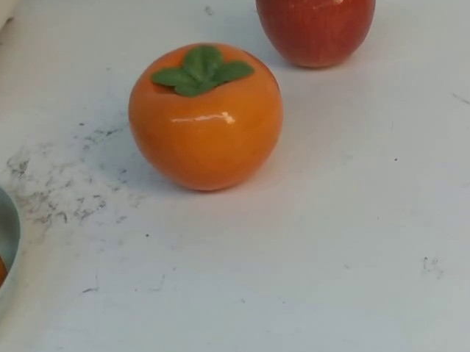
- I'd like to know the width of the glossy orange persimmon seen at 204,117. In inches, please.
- 3.2 in
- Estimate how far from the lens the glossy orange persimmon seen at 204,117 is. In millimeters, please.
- 333 mm
